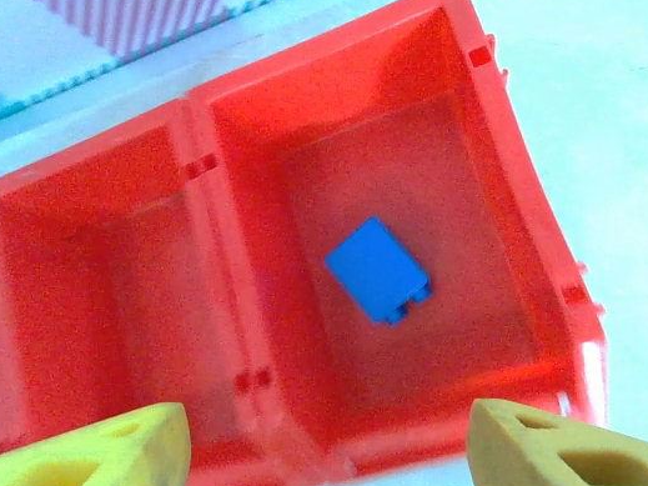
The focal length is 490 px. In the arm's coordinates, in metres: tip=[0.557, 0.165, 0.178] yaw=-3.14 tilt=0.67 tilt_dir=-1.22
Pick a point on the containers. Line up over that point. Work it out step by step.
Containers: pixel (237, 255)
Spot straight below the gripper: (410, 364)
Offset right in the image ≈ -0.058 m
Offset up in the image ≈ 0.047 m
Image right, in the arm's axes = (cos(yaw), sin(yaw)) = (cos(-3.14), sin(-3.14)) = (-1.000, -0.002)
Image up, in the arm's axes = (-sin(yaw), cos(yaw)) = (0.002, -1.000)
Move = offset right * image right + offset up * image up = -0.058 * (-1.000, -0.002) + 0.047 * (0.002, -1.000) = (0.058, -0.047) m
New position = tip + move = (0.557, 0.165) + (0.058, -0.047) = (0.615, 0.118) m
Length of the move = sqrt(0.058^2 + (-0.047)^2) = 0.075 m
Lined up before moving (within 0.02 m)? 0.075 >= 0.02, so no
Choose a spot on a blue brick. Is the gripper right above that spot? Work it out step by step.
Blue brick: pixel (377, 270)
Spot straight below the gripper: (410, 364)
Offset right in the image ≈ -0.009 m
Offset up in the image ≈ 0.043 m
Image right, in the arm's axes = (cos(yaw), sin(yaw)) = (cos(-3.14), sin(-3.14)) = (-1.000, -0.002)
Image up, in the arm's axes = (-sin(yaw), cos(yaw)) = (0.002, -1.000)
Move = offset right * image right + offset up * image up = -0.009 * (-1.000, -0.002) + 0.043 * (0.002, -1.000) = (0.009, -0.043) m
New position = tip + move = (0.557, 0.165) + (0.009, -0.043) = (0.566, 0.122) m
Length of the move = sqrt(0.009^2 + (-0.043)^2) = 0.044 m
Lined up (within 0.02 m)? 0.044 >= 0.02, so no
